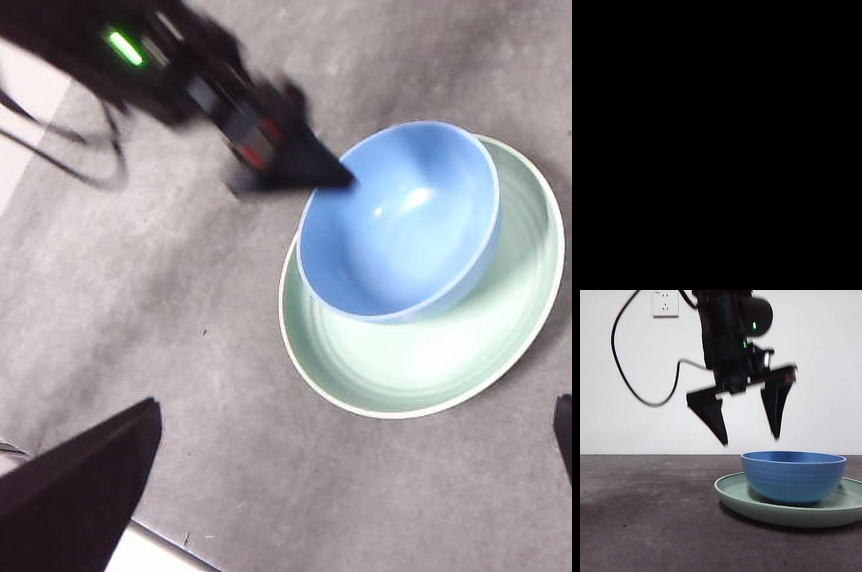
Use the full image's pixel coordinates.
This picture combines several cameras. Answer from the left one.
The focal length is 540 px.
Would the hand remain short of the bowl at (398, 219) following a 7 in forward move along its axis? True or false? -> true
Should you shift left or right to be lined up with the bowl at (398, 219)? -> The answer is right.
